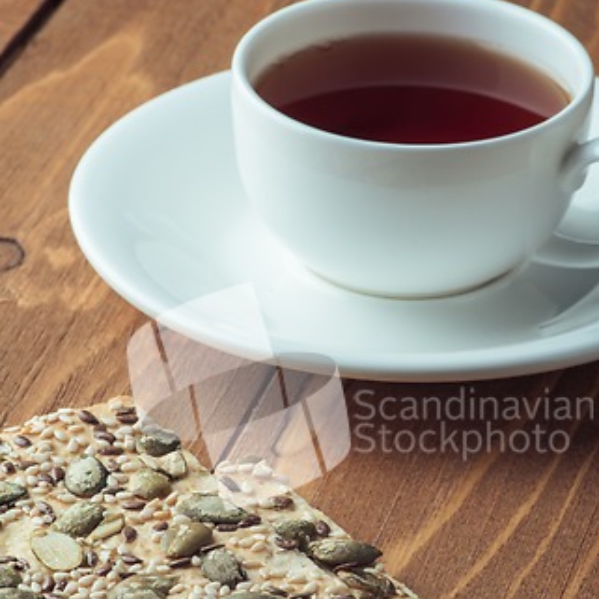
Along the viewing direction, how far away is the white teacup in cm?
about 52.2 cm
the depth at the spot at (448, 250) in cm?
about 53.7 cm
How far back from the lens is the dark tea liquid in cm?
about 58.0 cm
